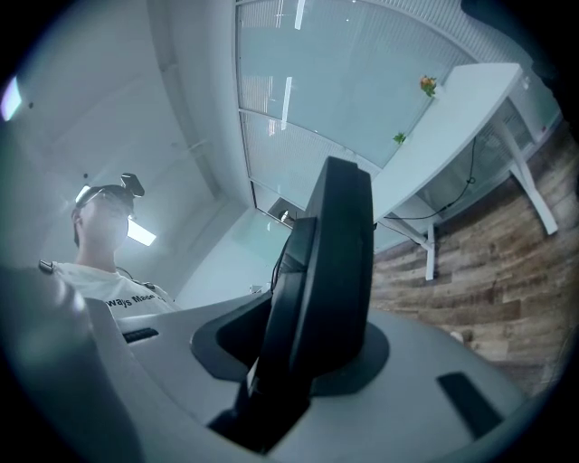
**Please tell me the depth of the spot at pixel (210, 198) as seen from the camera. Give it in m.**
Somewhere near 2.945 metres.

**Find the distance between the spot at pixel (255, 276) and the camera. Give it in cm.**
That's 247.1 centimetres.

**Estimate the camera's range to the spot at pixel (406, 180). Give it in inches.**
18.8 inches.

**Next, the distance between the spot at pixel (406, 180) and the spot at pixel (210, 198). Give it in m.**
Around 3.495 metres.

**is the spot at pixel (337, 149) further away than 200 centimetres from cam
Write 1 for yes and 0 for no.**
0

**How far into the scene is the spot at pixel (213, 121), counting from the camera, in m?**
About 1.456 metres from the camera.

